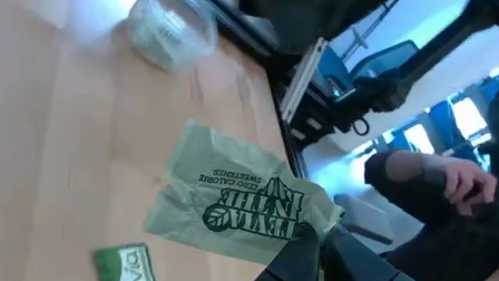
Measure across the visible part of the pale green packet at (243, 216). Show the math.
Real span ≈ 3.4 cm
Edges: (228, 256), (269, 153)
Apparent span = √((269 − 228)² + (256 − 153)²) = 111 px
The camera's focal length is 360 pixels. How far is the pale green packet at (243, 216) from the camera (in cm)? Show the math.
Distance from the camera = focal length × real span ÷ apparent span = 360 × 3.4 ÷ 111 = 11.0 cm
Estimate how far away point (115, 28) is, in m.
0.362
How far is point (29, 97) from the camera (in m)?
0.251
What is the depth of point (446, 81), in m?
2.940
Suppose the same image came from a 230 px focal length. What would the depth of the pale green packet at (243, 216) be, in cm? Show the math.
Distance from the camera = focal length × real span ÷ apparent span = 230 × 3.4 ÷ 111 = 7.0 cm
